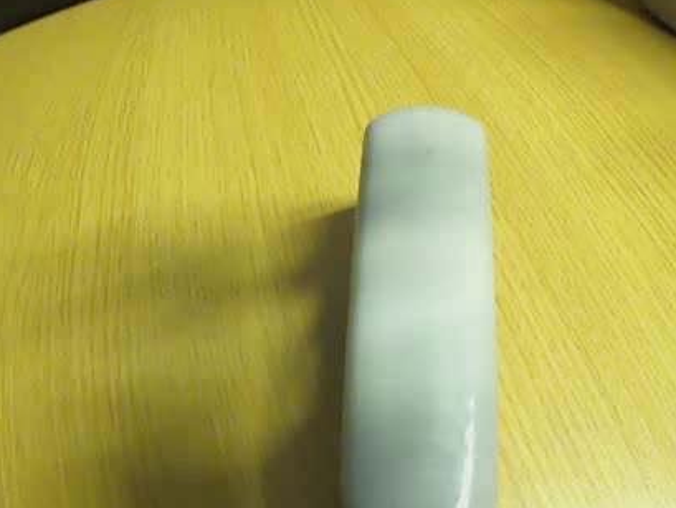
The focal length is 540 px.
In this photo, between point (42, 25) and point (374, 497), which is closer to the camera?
point (374, 497)

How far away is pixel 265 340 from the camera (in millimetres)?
172

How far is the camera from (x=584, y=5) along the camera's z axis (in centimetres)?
30.6

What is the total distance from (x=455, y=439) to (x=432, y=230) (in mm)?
57

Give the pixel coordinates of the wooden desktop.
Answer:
(50, 288)

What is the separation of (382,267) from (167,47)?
263mm

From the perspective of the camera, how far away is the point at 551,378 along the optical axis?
152 millimetres

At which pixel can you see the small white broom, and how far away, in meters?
(423, 356), 0.110 meters

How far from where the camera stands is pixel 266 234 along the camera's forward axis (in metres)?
0.198

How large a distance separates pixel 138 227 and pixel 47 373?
7.5 centimetres

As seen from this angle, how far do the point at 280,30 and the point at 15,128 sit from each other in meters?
0.172

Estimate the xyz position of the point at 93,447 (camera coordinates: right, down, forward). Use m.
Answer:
(-0.086, 0.069, 0.155)

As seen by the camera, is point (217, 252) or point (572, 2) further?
point (572, 2)

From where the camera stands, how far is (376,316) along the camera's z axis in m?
0.118

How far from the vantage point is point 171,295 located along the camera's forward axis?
0.613 ft

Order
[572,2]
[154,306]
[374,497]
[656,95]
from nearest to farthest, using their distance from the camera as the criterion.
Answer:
[374,497]
[154,306]
[656,95]
[572,2]

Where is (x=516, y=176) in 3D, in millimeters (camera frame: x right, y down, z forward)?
(71, -38, 205)

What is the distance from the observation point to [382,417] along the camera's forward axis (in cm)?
10.4

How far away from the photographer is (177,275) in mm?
192
